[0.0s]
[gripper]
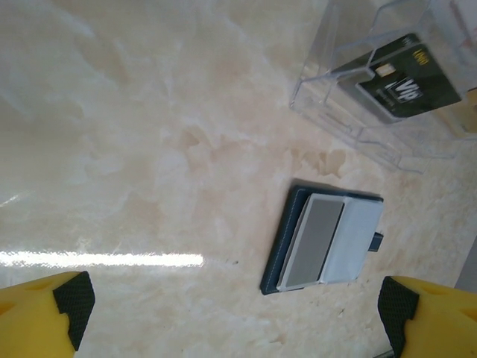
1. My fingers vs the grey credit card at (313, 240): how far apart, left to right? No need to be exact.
right: 0.07m
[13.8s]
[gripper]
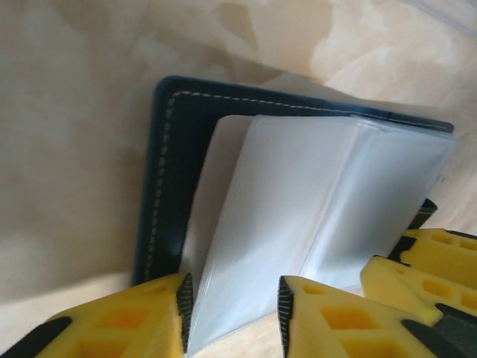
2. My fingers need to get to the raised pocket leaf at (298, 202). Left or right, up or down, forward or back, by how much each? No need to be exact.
right: 0.02m, up: 0.02m and forward: 0.02m
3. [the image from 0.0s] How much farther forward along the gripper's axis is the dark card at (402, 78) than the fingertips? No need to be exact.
0.14m
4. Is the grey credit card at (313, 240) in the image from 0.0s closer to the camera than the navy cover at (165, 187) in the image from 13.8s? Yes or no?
no
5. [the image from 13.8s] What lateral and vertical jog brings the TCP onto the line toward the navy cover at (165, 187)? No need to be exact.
left: 0.02m and up: 0.04m
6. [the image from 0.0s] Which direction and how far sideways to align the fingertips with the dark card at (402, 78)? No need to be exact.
right: 0.11m
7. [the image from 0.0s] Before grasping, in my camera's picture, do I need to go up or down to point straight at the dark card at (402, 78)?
up
